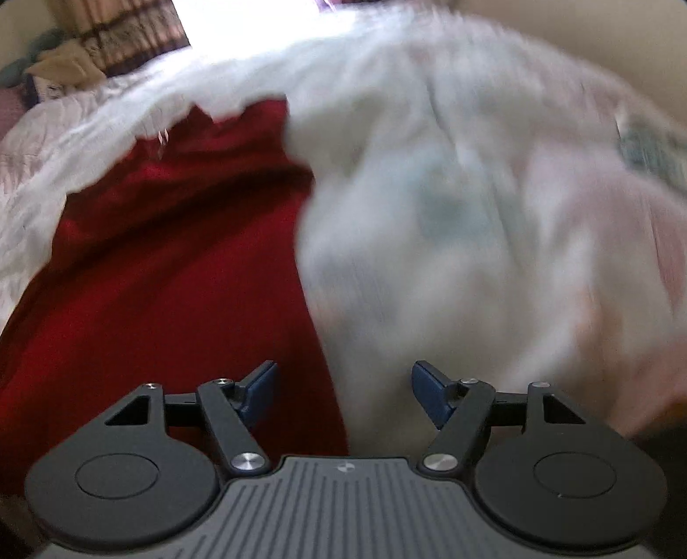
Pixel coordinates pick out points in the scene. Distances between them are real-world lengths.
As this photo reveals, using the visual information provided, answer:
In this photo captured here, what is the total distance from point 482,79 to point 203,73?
76.0 cm

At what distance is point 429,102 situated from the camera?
405mm

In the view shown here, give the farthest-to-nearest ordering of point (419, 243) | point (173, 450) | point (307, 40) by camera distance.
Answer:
point (307, 40) → point (419, 243) → point (173, 450)

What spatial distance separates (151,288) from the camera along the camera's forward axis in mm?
247

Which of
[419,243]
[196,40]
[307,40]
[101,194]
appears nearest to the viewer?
[419,243]

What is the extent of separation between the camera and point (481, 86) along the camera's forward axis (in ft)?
1.378

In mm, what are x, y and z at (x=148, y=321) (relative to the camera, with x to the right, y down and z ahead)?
(-154, 31, 222)

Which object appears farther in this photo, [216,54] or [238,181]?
[216,54]

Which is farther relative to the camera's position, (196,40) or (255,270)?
(196,40)

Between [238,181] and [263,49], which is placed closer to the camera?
[238,181]

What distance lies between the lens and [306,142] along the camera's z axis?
35.4 centimetres

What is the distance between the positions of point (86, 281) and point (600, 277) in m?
0.492

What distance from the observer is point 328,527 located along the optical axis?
0.130ft

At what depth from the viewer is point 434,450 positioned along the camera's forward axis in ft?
0.195

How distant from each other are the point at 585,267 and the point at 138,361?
33.8cm

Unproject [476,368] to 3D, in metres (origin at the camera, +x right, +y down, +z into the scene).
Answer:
(0.075, 0.049, 0.167)

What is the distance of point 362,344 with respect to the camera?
172 millimetres

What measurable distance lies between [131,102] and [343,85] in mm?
774

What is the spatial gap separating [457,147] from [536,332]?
0.231 m

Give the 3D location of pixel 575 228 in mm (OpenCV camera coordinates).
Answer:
(191, -45, 217)

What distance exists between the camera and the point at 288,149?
0.349 meters

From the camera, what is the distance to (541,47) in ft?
2.001

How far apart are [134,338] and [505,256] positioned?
291 mm
